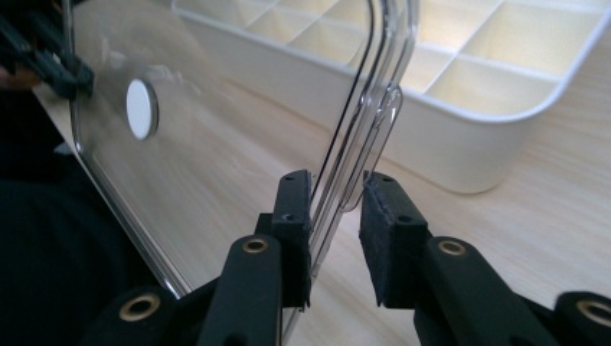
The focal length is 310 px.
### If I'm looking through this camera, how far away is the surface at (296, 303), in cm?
Roughly 7.9 centimeters from the viewpoint.

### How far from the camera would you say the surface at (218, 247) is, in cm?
Maybe 21.9 centimeters.

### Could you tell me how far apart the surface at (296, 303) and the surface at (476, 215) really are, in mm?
It comes to 151 millimeters.

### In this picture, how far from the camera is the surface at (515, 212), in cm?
About 18.1 centimeters.

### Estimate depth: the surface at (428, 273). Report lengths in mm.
Roughly 67 millimeters from the viewpoint.

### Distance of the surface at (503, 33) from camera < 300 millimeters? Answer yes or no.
Yes

